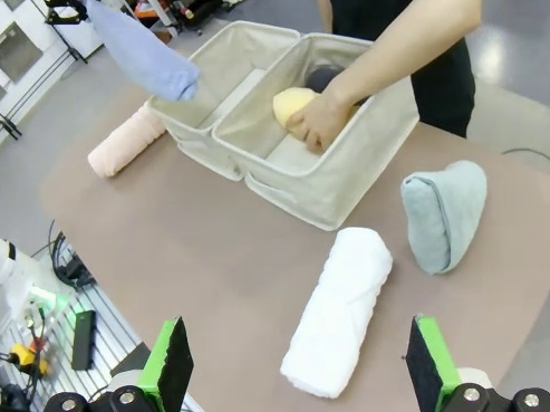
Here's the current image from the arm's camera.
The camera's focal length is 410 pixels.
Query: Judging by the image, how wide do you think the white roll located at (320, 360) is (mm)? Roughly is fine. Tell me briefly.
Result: Probably around 79 mm.
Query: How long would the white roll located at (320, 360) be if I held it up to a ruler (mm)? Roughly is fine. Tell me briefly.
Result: close to 219 mm
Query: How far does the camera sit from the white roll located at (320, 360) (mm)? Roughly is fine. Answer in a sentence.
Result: I'd say 463 mm.
